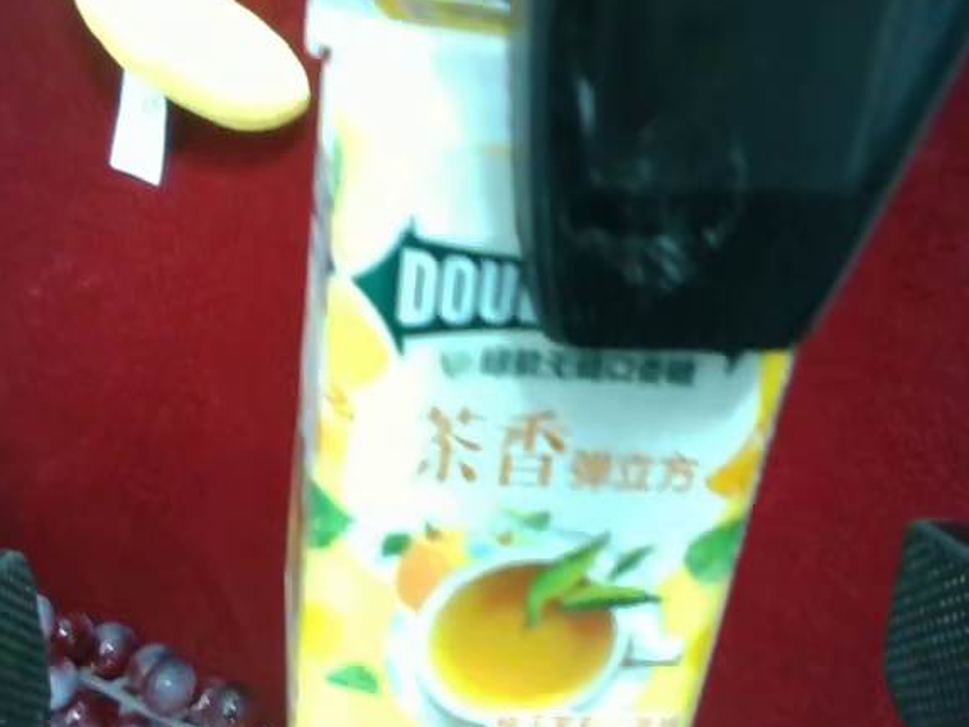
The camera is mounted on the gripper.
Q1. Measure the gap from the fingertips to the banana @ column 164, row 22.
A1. ~32.2cm

